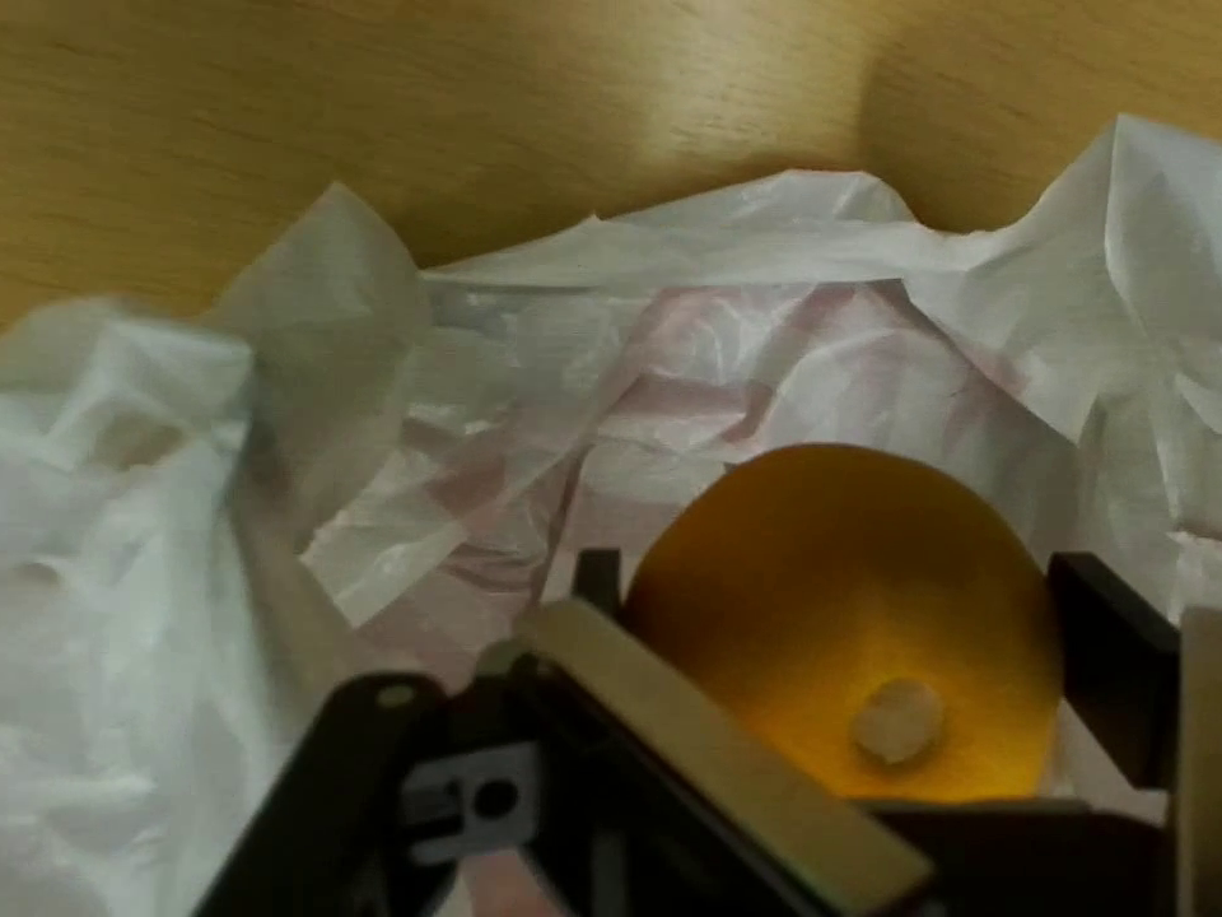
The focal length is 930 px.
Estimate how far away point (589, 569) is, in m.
0.15
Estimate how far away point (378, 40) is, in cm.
23.9
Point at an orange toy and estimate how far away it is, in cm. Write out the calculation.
Position in the image: (838, 581)
Edge pixels: (712, 487), (1045, 763)
Span in pixels = sqrt((1045 - 712)^2 + (763 - 487)^2) = 433 px
Actual span ≈ 6.6 cm
Distance from the camera = focal length * actual span / span in pixels = 930 * 6.6 / 433 = 14.2 cm
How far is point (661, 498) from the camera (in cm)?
31.7
